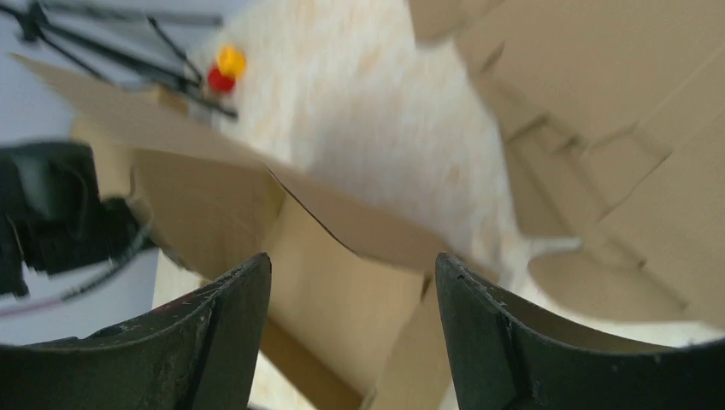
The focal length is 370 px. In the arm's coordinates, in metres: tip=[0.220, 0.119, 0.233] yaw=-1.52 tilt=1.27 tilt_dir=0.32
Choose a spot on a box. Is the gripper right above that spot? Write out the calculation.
Box: at (592, 74)
Spot straight below the gripper: (521, 291)
Offset right in the image: about 0.082 m
Offset up in the image: about 0.161 m
Image right, in the arm's axes = (cos(yaw), sin(yaw)) = (cos(-1.52), sin(-1.52)) = (0.051, -0.999)
Image up, in the arm's axes = (-sin(yaw), cos(yaw)) = (0.999, 0.051)
Move = offset right * image right + offset up * image up = 0.082 * (0.051, -0.999) + 0.161 * (0.999, 0.051) = (0.165, -0.074) m
Goal = tip + move = (0.220, 0.119) + (0.165, -0.074) = (0.385, 0.045) m
Distance to move = sqrt(0.165^2 + (-0.074)^2) = 0.181 m
Lined up (within 0.02 m)? 0.181 >= 0.02, so no
